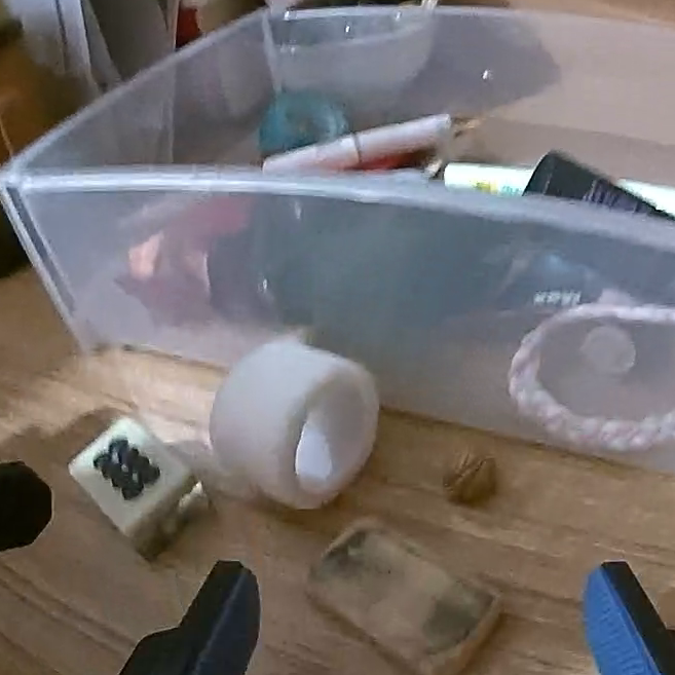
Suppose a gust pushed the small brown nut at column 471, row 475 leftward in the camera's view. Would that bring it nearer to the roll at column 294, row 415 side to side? yes
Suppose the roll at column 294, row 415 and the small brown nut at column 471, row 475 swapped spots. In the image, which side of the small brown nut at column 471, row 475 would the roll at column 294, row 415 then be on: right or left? right
